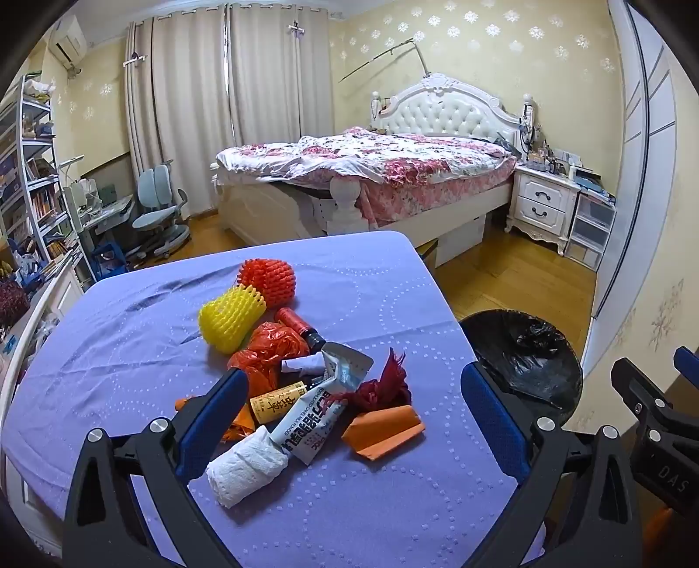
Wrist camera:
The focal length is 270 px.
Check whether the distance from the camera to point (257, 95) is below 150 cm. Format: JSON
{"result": false}
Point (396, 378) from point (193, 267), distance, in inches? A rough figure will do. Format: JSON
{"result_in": 16}
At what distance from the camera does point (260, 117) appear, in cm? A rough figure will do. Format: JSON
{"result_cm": 237}
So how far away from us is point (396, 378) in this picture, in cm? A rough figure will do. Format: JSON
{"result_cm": 19}
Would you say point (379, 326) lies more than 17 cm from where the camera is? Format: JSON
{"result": true}
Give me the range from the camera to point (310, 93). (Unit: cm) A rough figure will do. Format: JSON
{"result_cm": 257}
